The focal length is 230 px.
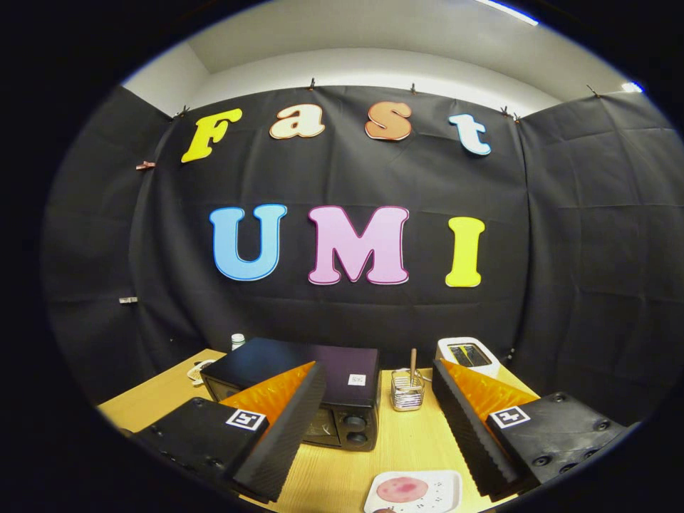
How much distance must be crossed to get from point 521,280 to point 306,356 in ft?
3.135

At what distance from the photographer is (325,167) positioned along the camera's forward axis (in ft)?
2.841

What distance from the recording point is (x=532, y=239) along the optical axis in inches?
31.46

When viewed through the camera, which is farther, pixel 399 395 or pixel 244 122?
pixel 244 122

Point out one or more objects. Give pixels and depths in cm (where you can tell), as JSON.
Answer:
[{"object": "small white-capped bottle", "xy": [238, 340]}, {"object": "white plate", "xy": [443, 491]}, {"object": "white cable", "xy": [199, 370]}, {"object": "small wire basket", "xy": [407, 392]}, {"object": "black toaster oven", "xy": [338, 387], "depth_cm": 32.9}, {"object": "white toaster", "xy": [467, 355], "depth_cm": 45.7}]

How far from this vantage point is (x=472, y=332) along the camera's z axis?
814 mm

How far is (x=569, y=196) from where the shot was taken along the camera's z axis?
0.592 m

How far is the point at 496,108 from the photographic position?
34.48 inches

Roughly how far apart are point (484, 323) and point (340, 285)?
62.9 centimetres

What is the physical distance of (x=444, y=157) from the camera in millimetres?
858

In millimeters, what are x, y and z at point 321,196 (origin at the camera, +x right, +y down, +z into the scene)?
(-83, -262, 863)

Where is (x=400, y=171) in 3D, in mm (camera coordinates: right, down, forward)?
(220, -395, 859)

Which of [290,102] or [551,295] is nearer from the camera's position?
[551,295]

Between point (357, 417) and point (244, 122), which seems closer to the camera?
point (357, 417)

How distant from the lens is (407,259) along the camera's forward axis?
0.839 m

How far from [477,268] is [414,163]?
22.03 inches

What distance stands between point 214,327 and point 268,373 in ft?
2.117

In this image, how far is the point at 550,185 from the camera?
2.264ft
